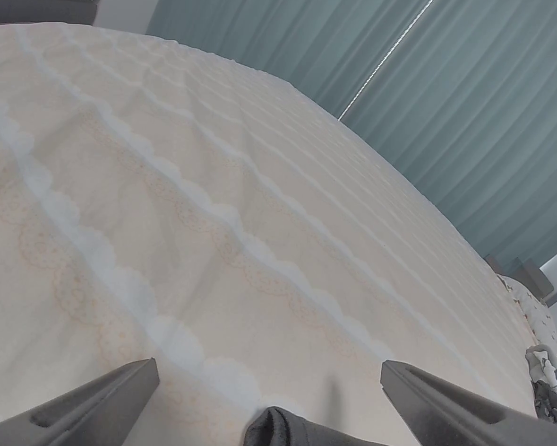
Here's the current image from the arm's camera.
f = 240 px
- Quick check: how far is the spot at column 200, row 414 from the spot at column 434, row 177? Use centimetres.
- ~161 centimetres
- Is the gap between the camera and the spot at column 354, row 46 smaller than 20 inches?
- No.
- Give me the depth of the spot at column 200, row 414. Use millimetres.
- 71 millimetres.
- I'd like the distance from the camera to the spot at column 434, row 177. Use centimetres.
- Somewhere near 132 centimetres.
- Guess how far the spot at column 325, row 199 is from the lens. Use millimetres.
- Roughly 274 millimetres.
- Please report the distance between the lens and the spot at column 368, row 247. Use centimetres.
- I'd say 25 centimetres.
